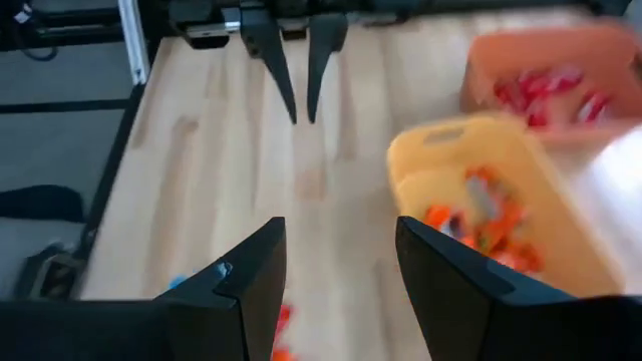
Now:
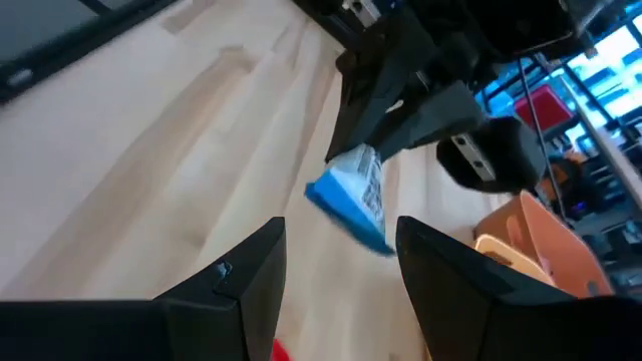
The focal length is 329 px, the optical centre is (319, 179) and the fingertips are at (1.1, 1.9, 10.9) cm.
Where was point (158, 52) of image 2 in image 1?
[138, 168]
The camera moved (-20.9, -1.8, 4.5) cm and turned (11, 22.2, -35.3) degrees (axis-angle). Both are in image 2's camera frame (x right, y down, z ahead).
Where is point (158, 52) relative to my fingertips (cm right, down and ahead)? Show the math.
In image 1: (138, 168)
Lens distortion: small
Without the rotation = (138, 168) rotated by (-11, -22.2, 35.3) degrees = (-29, 52)
Shift in x = -29 - 158 = -187 px
Pixels from centre = -29 - 319 = -348 px
Depth = (focal length * move right - pixels from centre * move ahead) / shift = (329 * (-20.9) - (-348) * 4.5) / (-187) = (-6876.1 - (-1566)) / (-187) = -5310.1 / (-187) = 28.4 cm
Right of the camera ≈ -14.0 cm
Down from the camera ≈ -11.1 cm
Offset = (right, down, depth) - fingertips = (-14.0, -11.1, 28.4) - (1.1, 1.9, 10.9) = (-15.1, -13.0, 17.5) cm
Would the fingertips close on that exact spot? no
